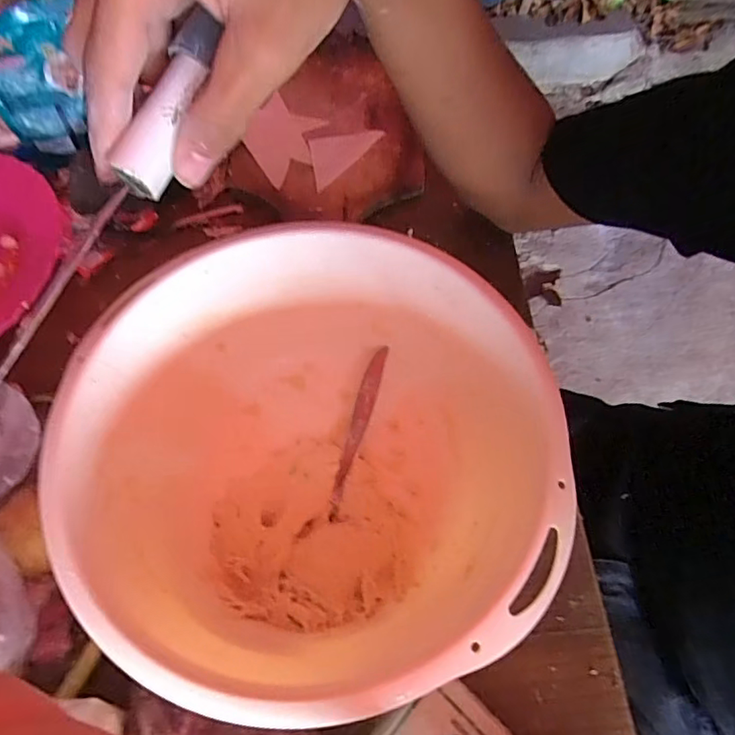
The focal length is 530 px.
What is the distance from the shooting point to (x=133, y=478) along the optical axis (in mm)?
291

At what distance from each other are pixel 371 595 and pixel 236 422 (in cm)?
14.2

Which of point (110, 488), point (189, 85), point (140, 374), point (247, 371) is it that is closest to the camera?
point (189, 85)

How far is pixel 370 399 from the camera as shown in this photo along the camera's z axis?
351 mm

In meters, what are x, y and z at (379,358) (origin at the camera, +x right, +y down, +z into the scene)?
(0.008, -0.006, 0.362)

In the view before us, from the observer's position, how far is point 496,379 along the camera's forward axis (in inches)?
11.97

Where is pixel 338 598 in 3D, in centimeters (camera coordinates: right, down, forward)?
(-1.6, 13.0, 29.6)

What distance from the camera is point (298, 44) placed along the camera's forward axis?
189 mm

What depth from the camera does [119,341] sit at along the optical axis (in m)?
0.285

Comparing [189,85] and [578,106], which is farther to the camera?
[578,106]

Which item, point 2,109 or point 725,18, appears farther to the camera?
point 725,18

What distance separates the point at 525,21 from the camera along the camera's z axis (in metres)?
1.669

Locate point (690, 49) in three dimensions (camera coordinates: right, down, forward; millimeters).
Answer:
(1046, -1027, 1728)

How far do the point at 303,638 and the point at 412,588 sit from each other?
0.216 feet

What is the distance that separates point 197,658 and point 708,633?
35.5 centimetres

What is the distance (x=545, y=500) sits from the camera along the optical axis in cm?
24.0

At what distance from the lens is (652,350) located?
1.249 metres

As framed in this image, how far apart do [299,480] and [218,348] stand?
0.337 feet

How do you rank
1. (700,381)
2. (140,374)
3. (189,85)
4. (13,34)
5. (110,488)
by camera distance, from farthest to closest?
(700,381) → (13,34) → (140,374) → (110,488) → (189,85)

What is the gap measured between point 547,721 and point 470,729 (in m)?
0.054

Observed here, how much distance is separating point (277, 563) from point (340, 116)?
0.385 m

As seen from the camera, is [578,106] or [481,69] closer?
[481,69]

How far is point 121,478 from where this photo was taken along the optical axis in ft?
0.924
